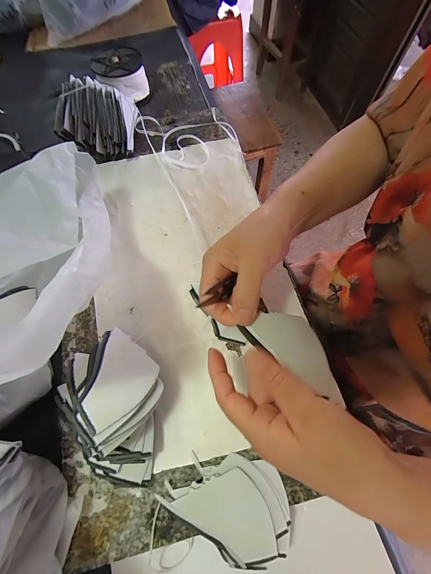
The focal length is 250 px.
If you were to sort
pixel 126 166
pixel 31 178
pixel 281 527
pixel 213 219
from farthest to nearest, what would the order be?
pixel 126 166 → pixel 213 219 → pixel 31 178 → pixel 281 527

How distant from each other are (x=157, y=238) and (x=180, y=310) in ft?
0.374

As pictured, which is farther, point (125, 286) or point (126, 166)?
point (126, 166)

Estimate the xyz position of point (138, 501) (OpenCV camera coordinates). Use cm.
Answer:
(-7.4, 20.6, 23.7)

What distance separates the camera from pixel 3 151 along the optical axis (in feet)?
1.457

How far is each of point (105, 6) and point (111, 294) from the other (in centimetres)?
76.4

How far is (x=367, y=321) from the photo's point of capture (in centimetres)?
32.5

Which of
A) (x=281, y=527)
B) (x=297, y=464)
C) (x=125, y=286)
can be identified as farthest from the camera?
(x=125, y=286)

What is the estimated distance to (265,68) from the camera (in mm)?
1754

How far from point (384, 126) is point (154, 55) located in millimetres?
683

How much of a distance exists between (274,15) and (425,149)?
194.7 cm

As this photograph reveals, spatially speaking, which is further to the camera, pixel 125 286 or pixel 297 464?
pixel 125 286

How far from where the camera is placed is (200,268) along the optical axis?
0.335 metres

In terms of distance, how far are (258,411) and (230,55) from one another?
5.928ft

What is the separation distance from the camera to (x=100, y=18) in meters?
0.624

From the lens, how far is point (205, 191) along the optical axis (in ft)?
1.268

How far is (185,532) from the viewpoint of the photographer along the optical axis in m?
0.227

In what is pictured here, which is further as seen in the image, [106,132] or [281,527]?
[106,132]

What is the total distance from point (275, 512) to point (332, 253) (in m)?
0.406

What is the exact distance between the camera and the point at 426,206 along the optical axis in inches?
9.01

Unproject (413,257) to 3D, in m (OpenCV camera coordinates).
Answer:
(0.198, -0.029, 0.247)

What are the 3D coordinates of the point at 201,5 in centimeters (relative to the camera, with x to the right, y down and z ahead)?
(-5.9, -118.8, 104.3)

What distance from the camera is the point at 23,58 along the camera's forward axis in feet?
1.986
